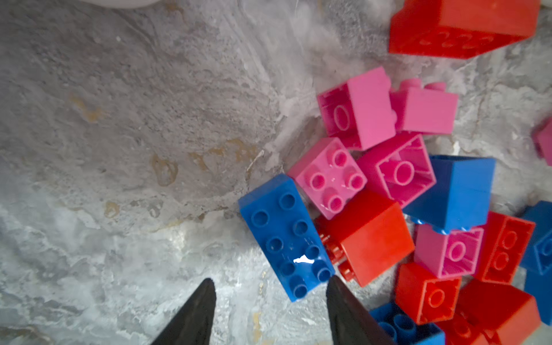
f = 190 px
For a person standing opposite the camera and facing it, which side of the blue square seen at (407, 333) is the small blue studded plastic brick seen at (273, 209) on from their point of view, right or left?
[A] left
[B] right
[B] right
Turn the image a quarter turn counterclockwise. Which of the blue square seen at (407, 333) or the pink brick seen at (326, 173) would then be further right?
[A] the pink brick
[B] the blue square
[B] the blue square
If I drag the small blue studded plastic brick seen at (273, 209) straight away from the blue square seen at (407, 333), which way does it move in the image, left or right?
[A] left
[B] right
[A] left
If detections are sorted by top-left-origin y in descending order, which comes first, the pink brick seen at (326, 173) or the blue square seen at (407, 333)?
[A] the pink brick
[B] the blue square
[B] the blue square
